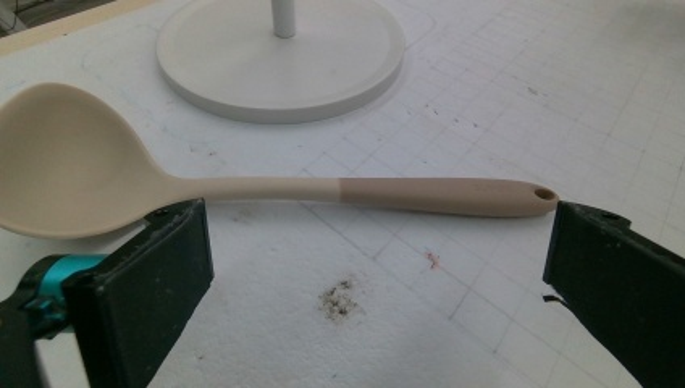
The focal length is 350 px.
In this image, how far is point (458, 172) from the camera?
9.17 inches

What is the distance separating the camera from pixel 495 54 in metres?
0.323

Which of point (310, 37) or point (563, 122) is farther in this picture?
point (310, 37)

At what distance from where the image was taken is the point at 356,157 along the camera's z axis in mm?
237

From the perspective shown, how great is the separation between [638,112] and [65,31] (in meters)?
0.505

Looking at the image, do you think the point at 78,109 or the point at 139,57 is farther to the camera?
the point at 139,57

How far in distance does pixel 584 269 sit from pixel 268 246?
0.149m

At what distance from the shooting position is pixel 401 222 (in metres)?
0.208

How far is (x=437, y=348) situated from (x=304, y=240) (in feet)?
0.287

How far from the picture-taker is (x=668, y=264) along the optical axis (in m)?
0.064

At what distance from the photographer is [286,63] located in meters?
0.281

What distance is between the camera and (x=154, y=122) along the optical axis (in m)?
0.250

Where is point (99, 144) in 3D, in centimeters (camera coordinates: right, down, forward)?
(-14.4, -2.9, 20.6)

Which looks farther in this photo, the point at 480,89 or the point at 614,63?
the point at 614,63

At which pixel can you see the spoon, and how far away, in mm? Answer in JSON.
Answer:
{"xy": [267, 188], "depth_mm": 201}

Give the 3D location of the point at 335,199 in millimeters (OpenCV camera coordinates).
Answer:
(-4, 3, 203)

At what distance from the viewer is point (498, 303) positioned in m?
0.181

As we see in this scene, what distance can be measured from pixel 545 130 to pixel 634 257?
0.223m
